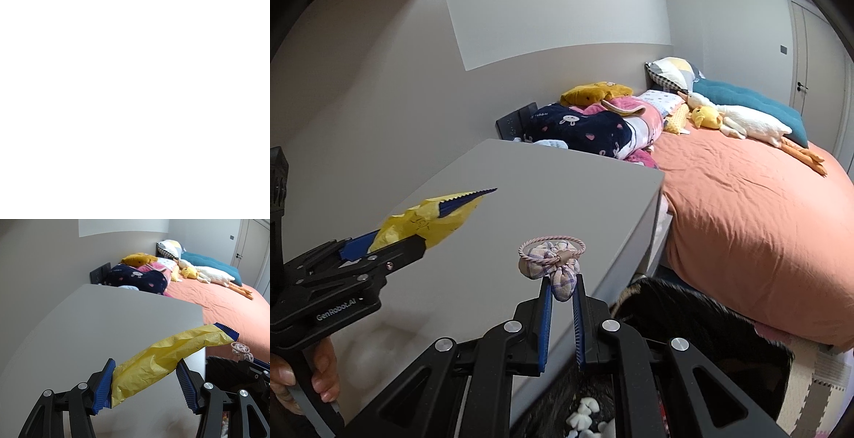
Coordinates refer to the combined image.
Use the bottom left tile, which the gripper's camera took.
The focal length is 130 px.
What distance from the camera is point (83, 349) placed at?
0.27 m

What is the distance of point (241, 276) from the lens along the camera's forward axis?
2.01m

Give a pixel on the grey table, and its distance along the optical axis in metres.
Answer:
[105,325], 0.321 metres

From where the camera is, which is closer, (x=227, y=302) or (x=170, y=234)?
(x=227, y=302)

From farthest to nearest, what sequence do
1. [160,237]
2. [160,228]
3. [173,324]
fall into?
[160,237], [160,228], [173,324]

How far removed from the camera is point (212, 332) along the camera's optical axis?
0.10 meters

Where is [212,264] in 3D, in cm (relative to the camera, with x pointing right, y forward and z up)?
(107.9, 138.1, 93.5)

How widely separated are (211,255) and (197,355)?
289.0cm

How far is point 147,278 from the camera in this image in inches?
21.19

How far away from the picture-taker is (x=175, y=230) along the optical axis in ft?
6.55

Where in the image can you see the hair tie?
(241, 349)

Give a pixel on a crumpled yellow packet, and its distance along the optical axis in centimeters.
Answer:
(166, 360), 9.9 centimeters

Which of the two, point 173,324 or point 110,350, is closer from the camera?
point 110,350

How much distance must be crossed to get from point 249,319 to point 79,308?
1.28 meters

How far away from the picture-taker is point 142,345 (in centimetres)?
27.7

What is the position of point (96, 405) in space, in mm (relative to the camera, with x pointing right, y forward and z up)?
(-25, 64, -46)

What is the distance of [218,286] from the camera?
3.905 ft

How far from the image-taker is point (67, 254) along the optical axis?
1.155 ft

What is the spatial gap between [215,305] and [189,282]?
1.397 ft

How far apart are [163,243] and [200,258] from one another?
0.58m
